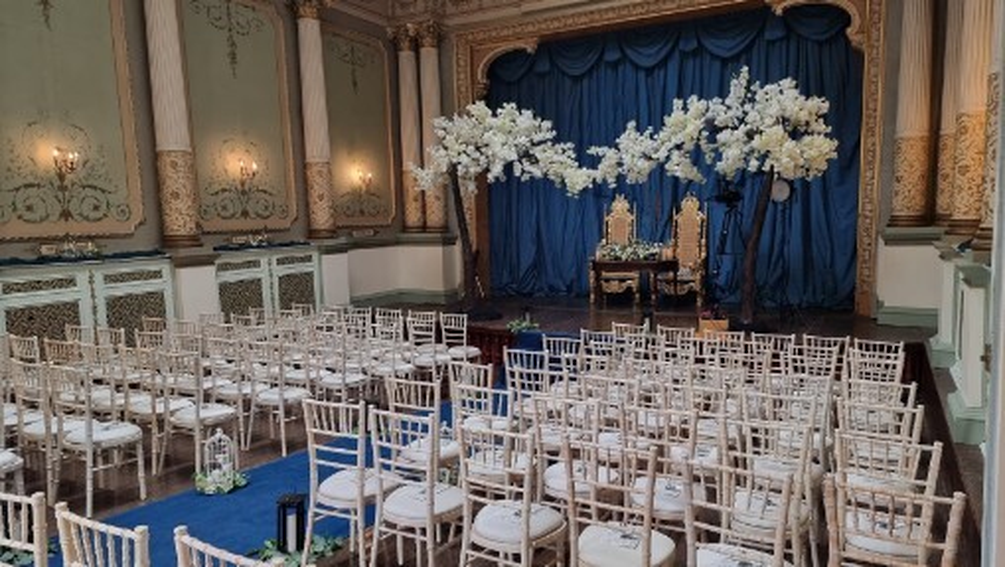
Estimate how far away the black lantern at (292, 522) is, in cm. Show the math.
Opposite edges: (291, 492), (290, 553)
Real size ≈ 32.0 cm
Apparent size = √((291 - 290)² + (553 - 492)²) = 61 px
Focal length ≈ 720 px
Distance = focal length · real size / apparent size = 720 · 32.0 / 61 = 377.7 cm
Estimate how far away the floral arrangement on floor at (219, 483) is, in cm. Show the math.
Opposite edges: (194, 483), (248, 483)
Real size ≈ 35.6 cm
Apparent size = 248 - 194 = 54 px
Distance = focal length · real size / apparent size = 720 · 35.6 / 54 = 474.7 cm
